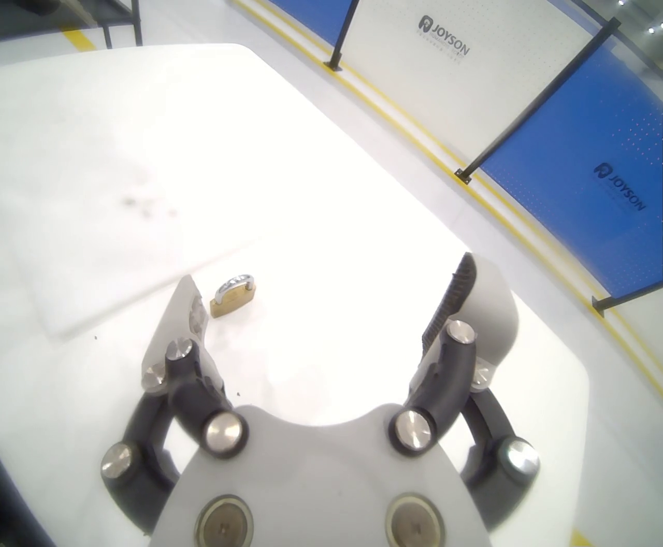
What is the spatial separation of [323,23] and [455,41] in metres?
1.162

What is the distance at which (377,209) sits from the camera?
0.425 m

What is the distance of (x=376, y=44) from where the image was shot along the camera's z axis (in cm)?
188.8

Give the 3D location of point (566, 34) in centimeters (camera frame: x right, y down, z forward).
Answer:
(135.6, -129.9, 121.4)

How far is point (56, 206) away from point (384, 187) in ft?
1.496

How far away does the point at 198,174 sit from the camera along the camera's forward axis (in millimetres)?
329

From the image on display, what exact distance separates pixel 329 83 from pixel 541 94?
4.845 ft

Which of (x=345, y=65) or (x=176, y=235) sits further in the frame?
(x=345, y=65)

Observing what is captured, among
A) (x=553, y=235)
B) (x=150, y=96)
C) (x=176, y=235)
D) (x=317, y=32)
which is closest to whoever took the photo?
(x=176, y=235)

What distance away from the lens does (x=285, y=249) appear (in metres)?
0.320

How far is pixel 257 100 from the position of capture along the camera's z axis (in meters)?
0.462

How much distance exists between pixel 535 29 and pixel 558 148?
2.371 feet

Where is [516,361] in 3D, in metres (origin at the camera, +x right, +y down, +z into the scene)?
(0.292, 0.149, 0.368)

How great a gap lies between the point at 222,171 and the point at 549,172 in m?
2.162

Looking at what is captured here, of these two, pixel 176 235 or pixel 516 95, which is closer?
pixel 176 235

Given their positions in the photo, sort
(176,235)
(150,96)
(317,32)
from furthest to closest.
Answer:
(317,32)
(150,96)
(176,235)

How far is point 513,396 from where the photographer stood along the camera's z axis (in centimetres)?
33.3

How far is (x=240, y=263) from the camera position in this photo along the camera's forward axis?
11.35 inches

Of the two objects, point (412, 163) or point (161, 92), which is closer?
point (161, 92)

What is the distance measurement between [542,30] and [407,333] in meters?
2.080

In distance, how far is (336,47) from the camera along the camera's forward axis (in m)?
2.077

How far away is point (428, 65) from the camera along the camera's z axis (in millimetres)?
1747

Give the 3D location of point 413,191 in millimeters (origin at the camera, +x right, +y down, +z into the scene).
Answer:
(565, -475, 1617)
